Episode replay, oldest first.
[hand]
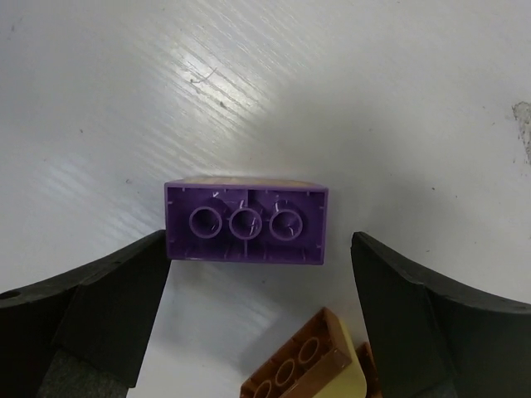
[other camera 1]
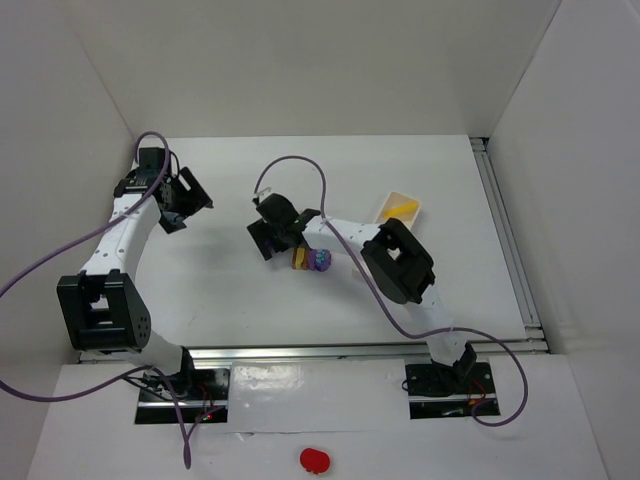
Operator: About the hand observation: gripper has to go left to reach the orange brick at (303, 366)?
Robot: no
